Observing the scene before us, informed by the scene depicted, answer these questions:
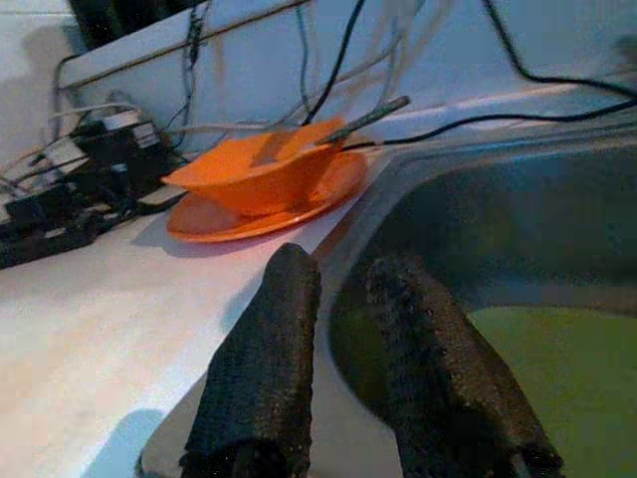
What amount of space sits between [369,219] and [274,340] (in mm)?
266

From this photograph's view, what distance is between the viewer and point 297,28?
19.60 inches

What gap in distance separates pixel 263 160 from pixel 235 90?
0.596 feet

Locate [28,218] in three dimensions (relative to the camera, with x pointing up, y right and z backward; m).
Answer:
(0.019, -0.342, -0.464)

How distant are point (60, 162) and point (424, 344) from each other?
0.676 metres

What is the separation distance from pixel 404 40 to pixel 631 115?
0.243 m

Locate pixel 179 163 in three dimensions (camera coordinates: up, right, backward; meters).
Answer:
(0.120, -0.237, -0.675)

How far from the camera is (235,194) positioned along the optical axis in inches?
13.79

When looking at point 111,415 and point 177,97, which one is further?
point 177,97

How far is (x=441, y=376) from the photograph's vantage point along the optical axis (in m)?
0.063

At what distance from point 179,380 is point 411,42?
1.422ft

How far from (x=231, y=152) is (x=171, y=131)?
25.2 centimetres

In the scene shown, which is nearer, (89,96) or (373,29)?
(373,29)

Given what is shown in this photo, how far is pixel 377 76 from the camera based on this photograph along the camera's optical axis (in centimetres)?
49.7

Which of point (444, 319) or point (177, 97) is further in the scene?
point (177, 97)

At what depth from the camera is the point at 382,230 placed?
328 millimetres

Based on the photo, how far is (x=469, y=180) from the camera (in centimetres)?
39.3

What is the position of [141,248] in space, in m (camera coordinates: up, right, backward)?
(-0.015, -0.186, -0.416)

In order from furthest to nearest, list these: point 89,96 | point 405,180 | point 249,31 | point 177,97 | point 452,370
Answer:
point 89,96 → point 177,97 → point 249,31 → point 405,180 → point 452,370

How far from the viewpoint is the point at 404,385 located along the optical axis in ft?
0.240

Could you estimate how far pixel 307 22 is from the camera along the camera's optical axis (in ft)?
1.599

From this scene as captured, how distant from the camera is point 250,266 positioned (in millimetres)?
307

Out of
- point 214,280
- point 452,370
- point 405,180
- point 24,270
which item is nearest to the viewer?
point 452,370
